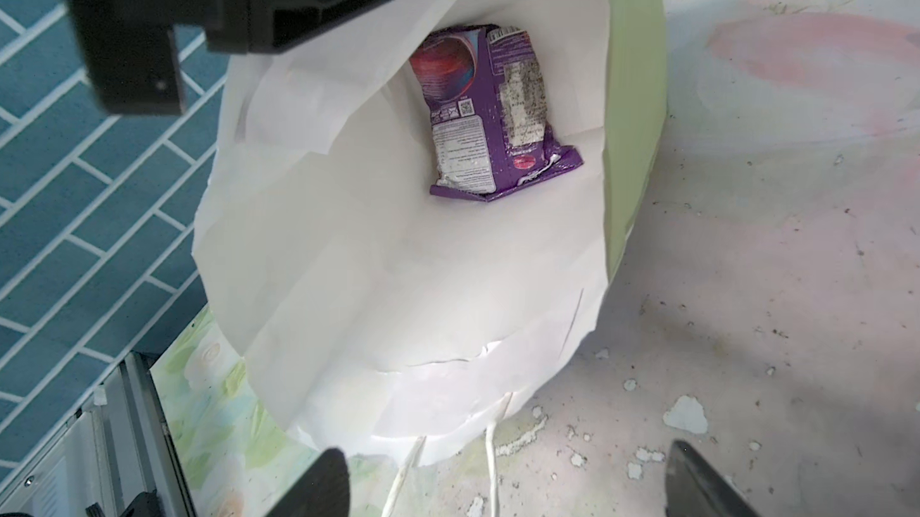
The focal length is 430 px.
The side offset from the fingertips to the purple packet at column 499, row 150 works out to 0.4 centimetres right.
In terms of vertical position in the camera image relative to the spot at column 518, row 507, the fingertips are further up.
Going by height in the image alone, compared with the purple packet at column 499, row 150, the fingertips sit lower.
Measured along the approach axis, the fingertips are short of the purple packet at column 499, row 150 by 24.9 centimetres.
